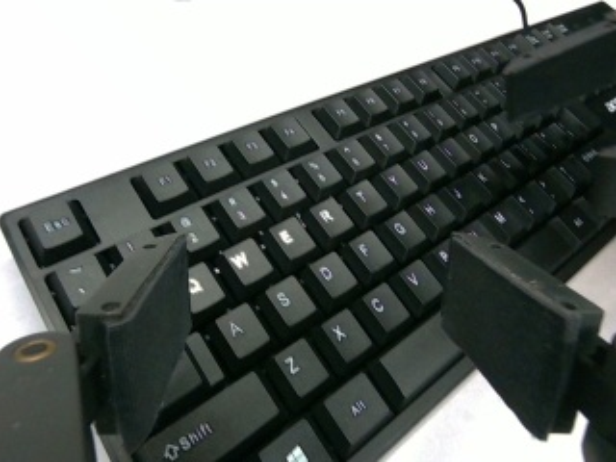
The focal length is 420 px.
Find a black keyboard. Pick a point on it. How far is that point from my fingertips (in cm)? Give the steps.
Where the fingertips would meet: pixel (320, 259), depth ~ 11.4 cm
Black keyboard: pixel (320, 199), depth ~ 16.5 cm
Ahead = object depth - fingertip depth = 16.5 - 11.4 = 5.1 cm
Right of the fingertips ~ 0.4 cm
Down from the fingertips ~ -2.0 cm
Distance = sqrt(ahead**2 + right**2 + down**2) = sqrt(5.1**2 + 0.4**2 + (-2.0)**2) = 5.5 cm
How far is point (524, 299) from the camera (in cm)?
7.2
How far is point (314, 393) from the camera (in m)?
0.128
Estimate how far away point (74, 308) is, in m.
0.122
